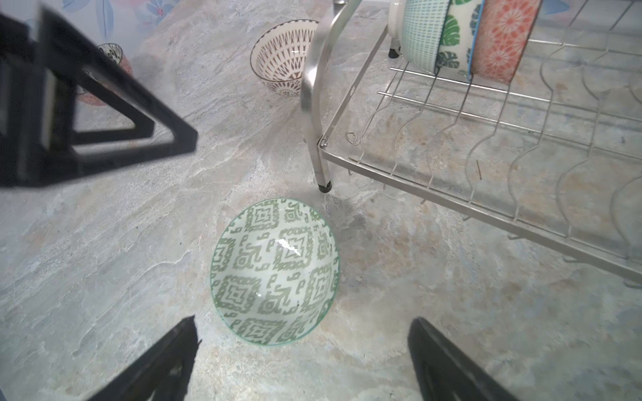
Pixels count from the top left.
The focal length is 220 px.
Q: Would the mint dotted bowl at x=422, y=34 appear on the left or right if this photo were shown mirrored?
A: left
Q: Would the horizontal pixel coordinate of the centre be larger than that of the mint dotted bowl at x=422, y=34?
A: no
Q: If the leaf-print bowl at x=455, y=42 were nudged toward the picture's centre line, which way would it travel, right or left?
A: left
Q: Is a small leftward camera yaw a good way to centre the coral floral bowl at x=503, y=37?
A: no
